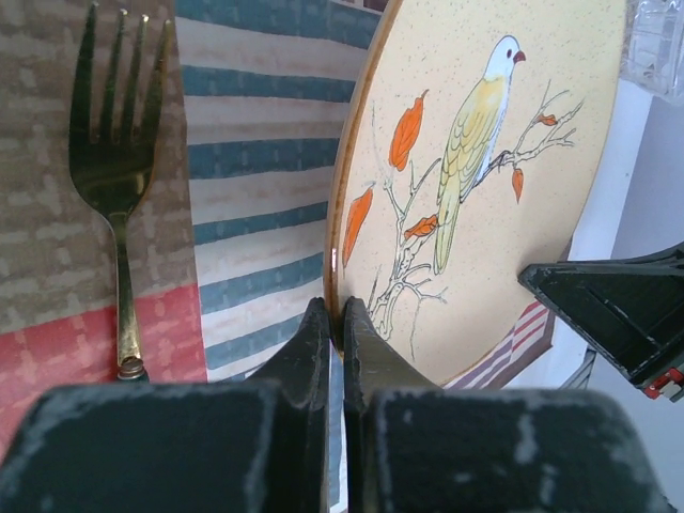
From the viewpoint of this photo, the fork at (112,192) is 5in away.
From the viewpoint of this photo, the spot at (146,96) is 5in away.
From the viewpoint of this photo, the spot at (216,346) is 7in away.
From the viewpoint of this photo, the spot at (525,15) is 7in away.
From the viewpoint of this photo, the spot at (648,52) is 11in away.
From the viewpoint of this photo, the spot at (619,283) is 9in away.
